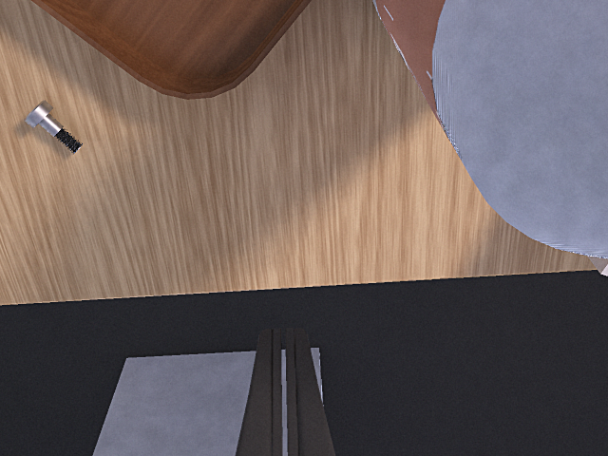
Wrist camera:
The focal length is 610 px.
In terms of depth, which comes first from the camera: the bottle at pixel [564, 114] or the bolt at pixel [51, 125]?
bottle
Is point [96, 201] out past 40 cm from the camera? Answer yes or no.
No
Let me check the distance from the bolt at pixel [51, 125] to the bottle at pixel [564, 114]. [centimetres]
20.5
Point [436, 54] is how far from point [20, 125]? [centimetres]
19.2
